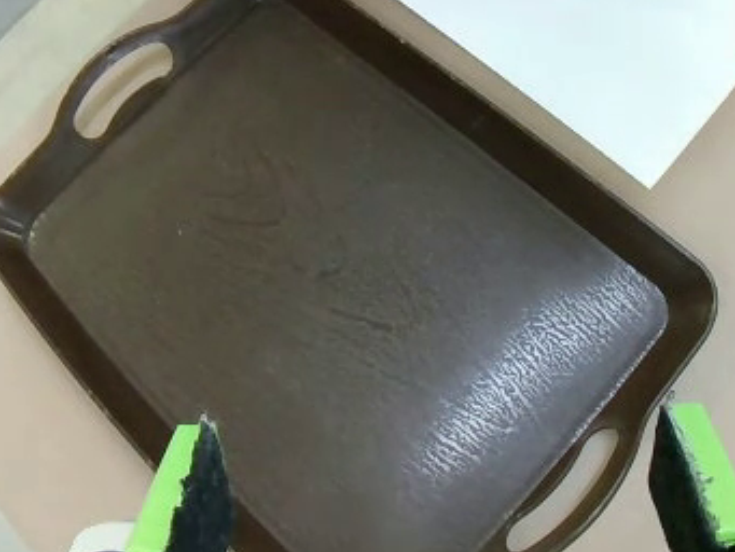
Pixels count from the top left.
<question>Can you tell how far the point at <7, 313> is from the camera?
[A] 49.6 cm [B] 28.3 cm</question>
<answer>[A] 49.6 cm</answer>
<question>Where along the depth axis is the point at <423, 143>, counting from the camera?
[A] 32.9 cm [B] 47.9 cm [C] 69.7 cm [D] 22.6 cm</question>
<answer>[B] 47.9 cm</answer>
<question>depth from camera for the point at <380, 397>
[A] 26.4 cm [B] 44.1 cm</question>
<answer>[B] 44.1 cm</answer>
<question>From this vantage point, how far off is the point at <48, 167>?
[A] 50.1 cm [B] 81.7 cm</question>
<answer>[A] 50.1 cm</answer>
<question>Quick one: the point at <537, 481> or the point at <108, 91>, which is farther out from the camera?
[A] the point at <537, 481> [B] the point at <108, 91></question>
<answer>[B] the point at <108, 91></answer>
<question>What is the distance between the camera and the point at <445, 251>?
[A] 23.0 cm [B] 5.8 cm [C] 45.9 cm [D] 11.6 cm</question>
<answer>[C] 45.9 cm</answer>
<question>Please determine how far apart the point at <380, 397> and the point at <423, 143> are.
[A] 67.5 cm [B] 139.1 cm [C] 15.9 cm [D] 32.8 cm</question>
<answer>[C] 15.9 cm</answer>
